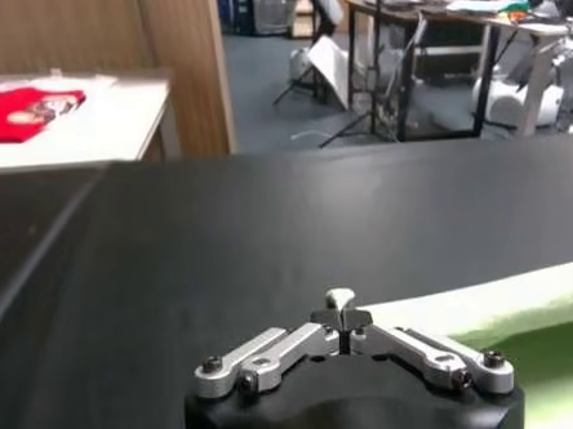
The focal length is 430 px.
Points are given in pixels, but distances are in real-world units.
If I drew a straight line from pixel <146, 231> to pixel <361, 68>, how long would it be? 3163 mm
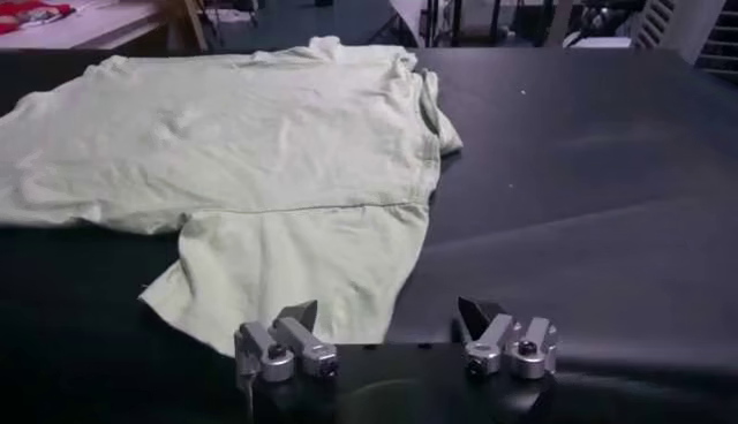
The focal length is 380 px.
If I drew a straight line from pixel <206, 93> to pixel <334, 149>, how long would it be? 221 mm
